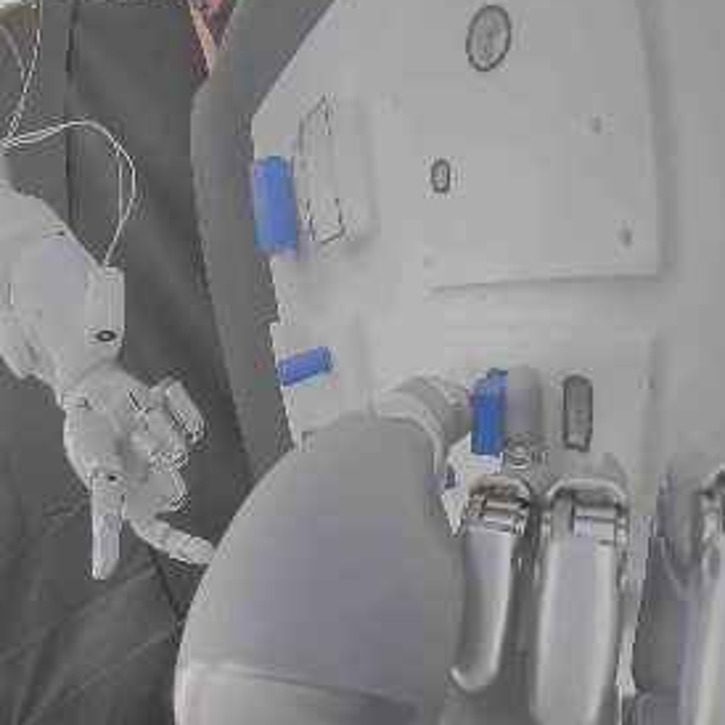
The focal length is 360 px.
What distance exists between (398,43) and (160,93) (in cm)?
123.4

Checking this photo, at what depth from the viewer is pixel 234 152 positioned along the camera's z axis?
43.2 centimetres

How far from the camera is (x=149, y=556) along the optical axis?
1117 millimetres

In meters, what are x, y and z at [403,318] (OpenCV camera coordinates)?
(0.024, -0.021, 0.209)

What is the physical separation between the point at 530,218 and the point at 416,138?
69 millimetres

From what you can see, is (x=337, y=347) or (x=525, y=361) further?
(x=337, y=347)

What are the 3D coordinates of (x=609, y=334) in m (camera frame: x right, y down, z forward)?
(0.083, -0.010, 0.102)

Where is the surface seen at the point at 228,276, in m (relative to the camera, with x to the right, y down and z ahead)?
(-0.209, -0.110, 0.546)

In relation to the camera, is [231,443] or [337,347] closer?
[337,347]

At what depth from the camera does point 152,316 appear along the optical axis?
1.11m

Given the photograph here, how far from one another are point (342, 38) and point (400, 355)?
0.17 metres

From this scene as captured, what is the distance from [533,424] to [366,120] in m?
0.17

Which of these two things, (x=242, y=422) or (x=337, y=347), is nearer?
(x=337, y=347)

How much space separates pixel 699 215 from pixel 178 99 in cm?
138.3

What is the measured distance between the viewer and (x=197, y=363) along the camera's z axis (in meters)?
1.23

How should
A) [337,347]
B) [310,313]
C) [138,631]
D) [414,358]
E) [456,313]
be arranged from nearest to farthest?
[456,313] → [414,358] → [337,347] → [310,313] → [138,631]

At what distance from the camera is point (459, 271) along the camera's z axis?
0.509 feet

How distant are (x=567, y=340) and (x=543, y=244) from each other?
0.097 ft

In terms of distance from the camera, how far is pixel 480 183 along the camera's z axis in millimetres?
135

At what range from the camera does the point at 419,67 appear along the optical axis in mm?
150

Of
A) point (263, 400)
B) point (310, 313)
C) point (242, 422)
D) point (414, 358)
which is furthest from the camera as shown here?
point (242, 422)

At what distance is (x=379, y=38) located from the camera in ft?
0.58

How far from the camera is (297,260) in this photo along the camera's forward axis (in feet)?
1.02
